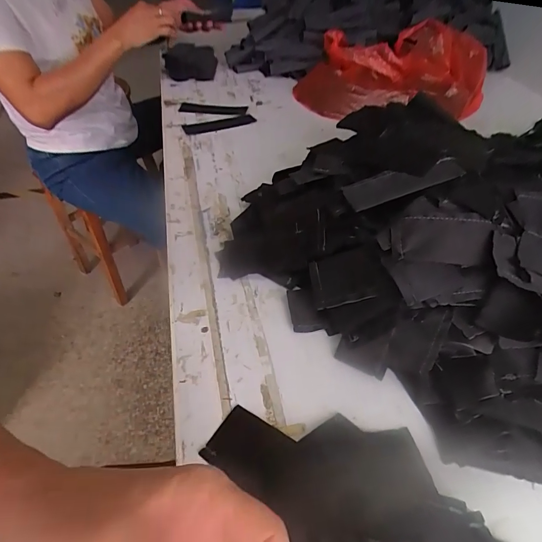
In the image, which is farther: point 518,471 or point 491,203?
point 491,203

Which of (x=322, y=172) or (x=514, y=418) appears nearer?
(x=514, y=418)

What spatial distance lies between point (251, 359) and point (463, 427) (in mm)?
203

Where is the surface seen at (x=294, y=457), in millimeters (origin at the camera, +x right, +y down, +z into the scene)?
(19, 153, 302)

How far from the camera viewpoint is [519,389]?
1.021 ft

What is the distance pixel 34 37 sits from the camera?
82.3 centimetres

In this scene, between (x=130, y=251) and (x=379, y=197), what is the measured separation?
4.454 ft

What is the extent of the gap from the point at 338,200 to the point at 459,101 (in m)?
0.50

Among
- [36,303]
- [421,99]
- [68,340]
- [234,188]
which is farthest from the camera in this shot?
[36,303]

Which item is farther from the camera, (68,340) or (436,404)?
(68,340)

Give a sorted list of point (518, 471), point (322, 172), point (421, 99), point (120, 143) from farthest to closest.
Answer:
point (120, 143), point (421, 99), point (322, 172), point (518, 471)

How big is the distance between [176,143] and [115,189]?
1.394 ft

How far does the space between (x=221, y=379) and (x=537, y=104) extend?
3.492 ft

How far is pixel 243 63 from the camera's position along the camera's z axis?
1.04 metres

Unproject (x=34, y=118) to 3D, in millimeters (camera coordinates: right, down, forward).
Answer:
(-516, -332, 806)

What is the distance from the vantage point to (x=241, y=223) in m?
0.52

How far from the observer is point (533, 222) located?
1.122 ft

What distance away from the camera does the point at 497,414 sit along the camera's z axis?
0.32m

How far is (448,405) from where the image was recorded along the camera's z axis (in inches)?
13.00

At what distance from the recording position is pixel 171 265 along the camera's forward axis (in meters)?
0.49

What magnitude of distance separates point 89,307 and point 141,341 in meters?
0.32

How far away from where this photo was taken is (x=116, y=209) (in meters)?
1.08

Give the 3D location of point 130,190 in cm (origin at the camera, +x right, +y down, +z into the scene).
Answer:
(-41.3, -23.7, 108.9)
